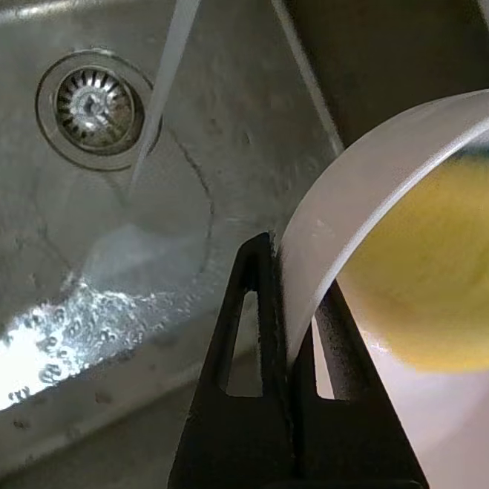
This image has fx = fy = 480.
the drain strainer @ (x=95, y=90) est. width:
9.9 centimetres.
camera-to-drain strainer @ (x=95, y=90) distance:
46.7 centimetres.
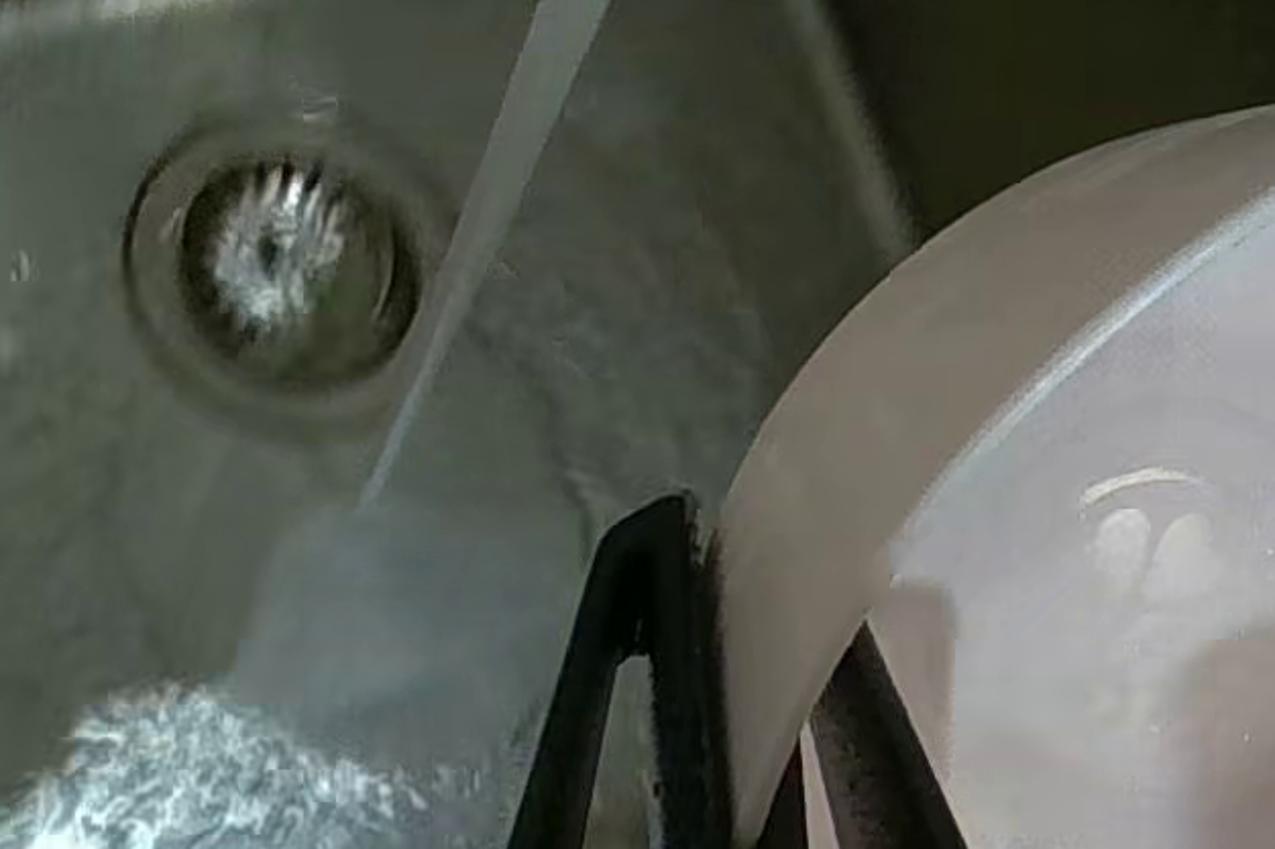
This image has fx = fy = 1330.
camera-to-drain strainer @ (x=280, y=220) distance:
46.9 centimetres.
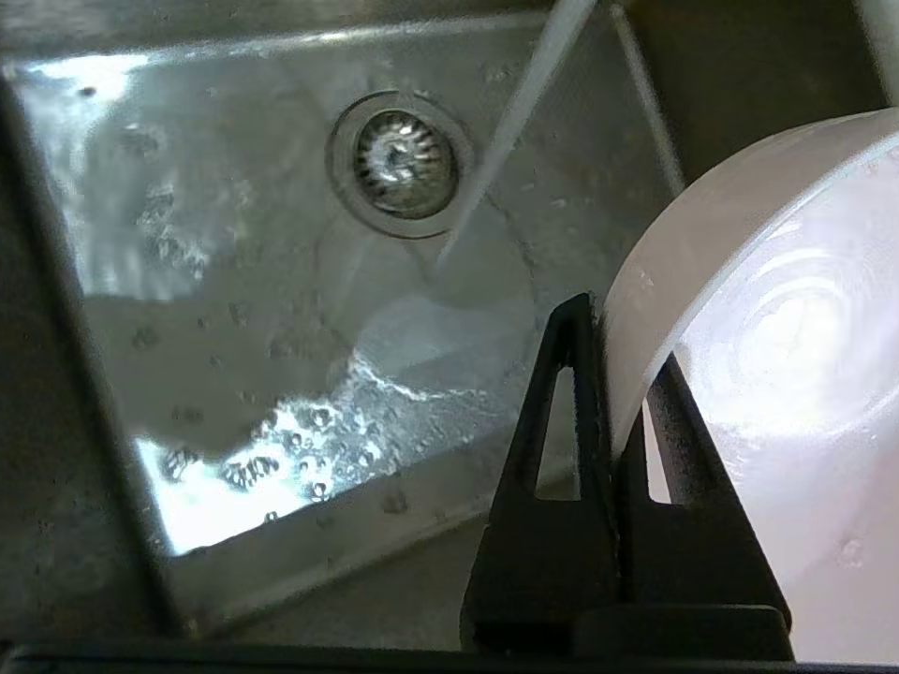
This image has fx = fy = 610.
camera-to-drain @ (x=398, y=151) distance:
47.3 centimetres.
